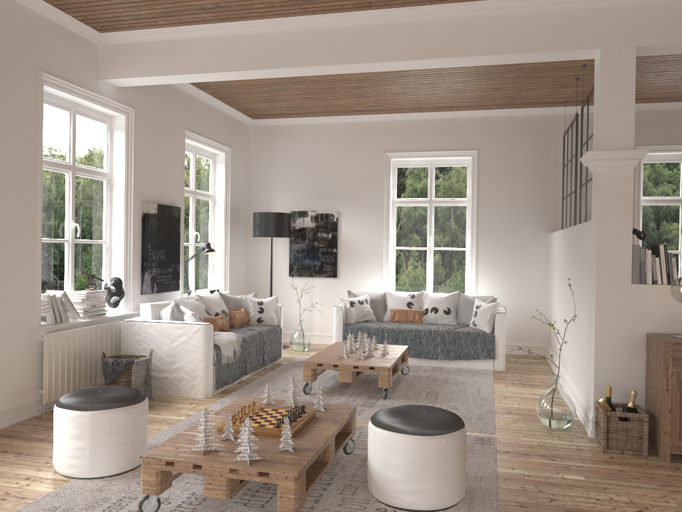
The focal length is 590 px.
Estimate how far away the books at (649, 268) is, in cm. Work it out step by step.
Edge pixels: (648, 249), (649, 284)
True span ≈ 25.0 cm
Apparent span = √((649 - 648)² + (284 - 249)²) = 35 px
Depth = focal length · true span / apparent span = 590 · 25.0 / 35 = 421.4 cm
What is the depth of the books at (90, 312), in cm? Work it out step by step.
Edge pixels: (78, 312), (107, 310)
True span ≈ 25.1 cm
Apparent span = √((107 - 78)² + (312 - 310)²) = 29 px
Depth = focal length · true span / apparent span = 590 · 25.1 / 29 = 510.7 cm
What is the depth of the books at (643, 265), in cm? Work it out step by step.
Edge pixels: (643, 247), (642, 284)
True span ≈ 26.0 cm
Apparent span = √((643 - 642)² + (284 - 247)²) = 37 px
Depth = focal length · true span / apparent span = 590 · 26.0 / 37 = 414.6 cm
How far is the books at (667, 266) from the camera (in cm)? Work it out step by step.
Edge pixels: (662, 244), (669, 284)
True span ≈ 28.3 cm
Apparent span = √((669 - 662)² + (284 - 244)²) = 41 px
Depth = focal length · true span / apparent span = 590 · 28.3 / 41 = 407.2 cm
